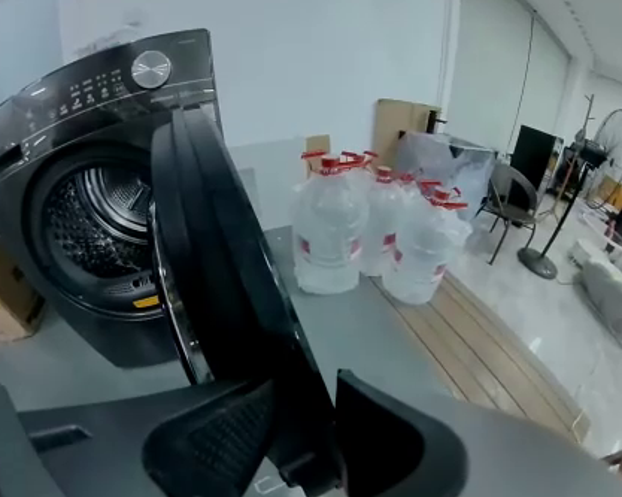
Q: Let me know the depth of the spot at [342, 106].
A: Approximately 50.4 inches
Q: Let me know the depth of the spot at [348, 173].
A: Approximately 28.7 inches
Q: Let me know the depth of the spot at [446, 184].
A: Approximately 48.4 inches
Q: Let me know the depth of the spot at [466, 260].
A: Approximately 59.9 inches
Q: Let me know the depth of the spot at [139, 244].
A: Approximately 20.7 inches
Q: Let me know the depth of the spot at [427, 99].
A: Approximately 56.6 inches
